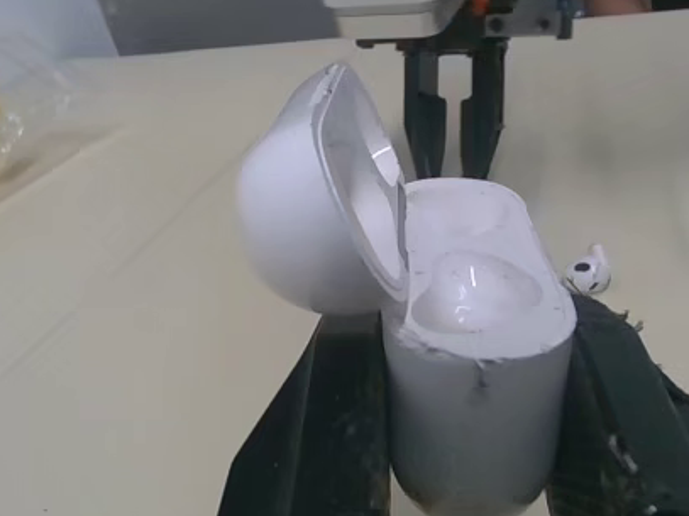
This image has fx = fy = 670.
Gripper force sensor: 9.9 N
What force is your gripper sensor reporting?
9.9 N
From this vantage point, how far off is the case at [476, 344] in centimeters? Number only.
7
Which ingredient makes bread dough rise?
Yeast
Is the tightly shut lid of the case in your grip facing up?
The lid isn't shut; it's open
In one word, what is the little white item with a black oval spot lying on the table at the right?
Earbud
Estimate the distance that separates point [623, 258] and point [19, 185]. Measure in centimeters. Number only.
40
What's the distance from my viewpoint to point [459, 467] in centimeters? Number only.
7
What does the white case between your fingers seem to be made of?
Hard, glossy plastic
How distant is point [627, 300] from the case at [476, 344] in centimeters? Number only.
20
